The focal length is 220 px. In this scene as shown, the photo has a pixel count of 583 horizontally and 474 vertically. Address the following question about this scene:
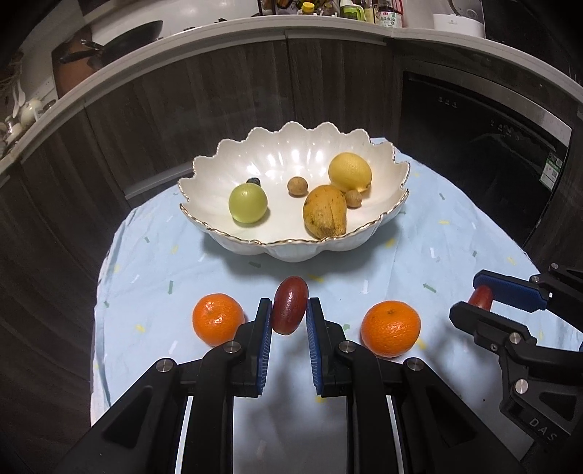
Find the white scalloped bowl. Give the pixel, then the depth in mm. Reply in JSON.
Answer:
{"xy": [291, 252], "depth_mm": 175}

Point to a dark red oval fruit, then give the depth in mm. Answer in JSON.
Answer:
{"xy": [290, 305], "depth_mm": 115}

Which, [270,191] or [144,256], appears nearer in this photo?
[144,256]

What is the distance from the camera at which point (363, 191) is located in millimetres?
286

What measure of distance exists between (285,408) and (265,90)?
0.676 meters

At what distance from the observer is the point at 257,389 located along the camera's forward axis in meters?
0.065

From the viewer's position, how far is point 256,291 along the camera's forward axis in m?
0.213

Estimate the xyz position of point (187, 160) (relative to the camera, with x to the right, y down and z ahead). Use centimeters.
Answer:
(-30.0, -25.8, 57.8)

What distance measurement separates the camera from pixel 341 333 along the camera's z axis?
9.0cm

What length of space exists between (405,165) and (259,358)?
251 millimetres

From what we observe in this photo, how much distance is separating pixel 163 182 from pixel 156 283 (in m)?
0.491

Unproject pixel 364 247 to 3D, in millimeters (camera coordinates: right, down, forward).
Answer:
(82, -1, 233)

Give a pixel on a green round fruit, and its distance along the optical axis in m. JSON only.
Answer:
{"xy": [247, 202], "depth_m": 0.248}

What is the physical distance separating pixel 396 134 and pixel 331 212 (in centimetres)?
71.6

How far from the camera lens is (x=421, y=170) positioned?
0.320m

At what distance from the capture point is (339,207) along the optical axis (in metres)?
0.232

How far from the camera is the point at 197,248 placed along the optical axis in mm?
259

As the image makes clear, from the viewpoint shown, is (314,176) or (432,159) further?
(432,159)

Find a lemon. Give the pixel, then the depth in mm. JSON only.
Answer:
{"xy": [349, 172], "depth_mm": 261}

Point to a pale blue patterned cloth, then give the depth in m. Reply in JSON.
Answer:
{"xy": [455, 237], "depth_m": 0.225}

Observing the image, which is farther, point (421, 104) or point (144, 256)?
point (421, 104)

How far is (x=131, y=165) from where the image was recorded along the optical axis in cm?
50.5

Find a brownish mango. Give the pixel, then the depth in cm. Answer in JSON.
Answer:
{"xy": [324, 212], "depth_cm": 22.9}
